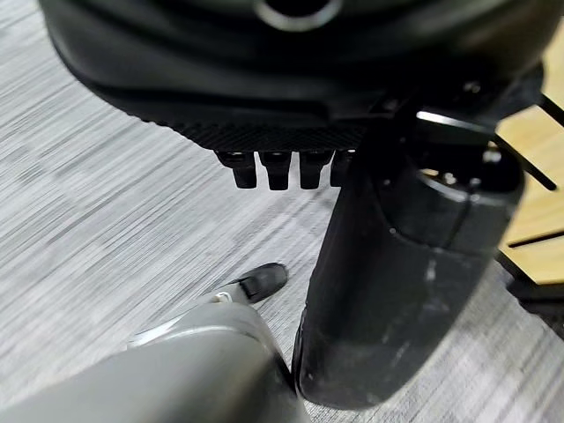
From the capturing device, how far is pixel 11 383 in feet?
1.770

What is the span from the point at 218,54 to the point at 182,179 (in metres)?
0.716

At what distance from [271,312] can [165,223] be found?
1.108ft

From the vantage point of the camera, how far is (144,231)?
2.134 feet

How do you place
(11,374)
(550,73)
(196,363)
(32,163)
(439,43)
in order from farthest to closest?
(32,163)
(11,374)
(550,73)
(196,363)
(439,43)

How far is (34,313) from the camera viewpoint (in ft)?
1.910

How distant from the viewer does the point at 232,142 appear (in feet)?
0.254

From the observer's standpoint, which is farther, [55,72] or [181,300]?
[55,72]

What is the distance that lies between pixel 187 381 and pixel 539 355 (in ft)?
2.781

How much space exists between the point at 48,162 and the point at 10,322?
1.291 ft

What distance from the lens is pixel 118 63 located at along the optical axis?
4.7 centimetres

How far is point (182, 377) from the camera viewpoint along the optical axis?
8.4 centimetres

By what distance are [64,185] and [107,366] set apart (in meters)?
0.793

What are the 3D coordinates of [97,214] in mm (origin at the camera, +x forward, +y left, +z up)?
(657, 486, 19)

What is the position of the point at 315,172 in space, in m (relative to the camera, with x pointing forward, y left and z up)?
(0.136, -0.010, 0.025)

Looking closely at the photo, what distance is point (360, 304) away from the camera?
0.054 meters

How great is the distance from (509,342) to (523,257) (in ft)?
0.663

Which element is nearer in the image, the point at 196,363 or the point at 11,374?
the point at 196,363

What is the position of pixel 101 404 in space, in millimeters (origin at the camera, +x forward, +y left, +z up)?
(70, 51, -48)

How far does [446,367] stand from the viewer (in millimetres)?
610

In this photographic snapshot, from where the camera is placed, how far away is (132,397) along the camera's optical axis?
7.4 centimetres

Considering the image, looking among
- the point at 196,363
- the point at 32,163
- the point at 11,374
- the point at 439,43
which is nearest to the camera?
the point at 439,43
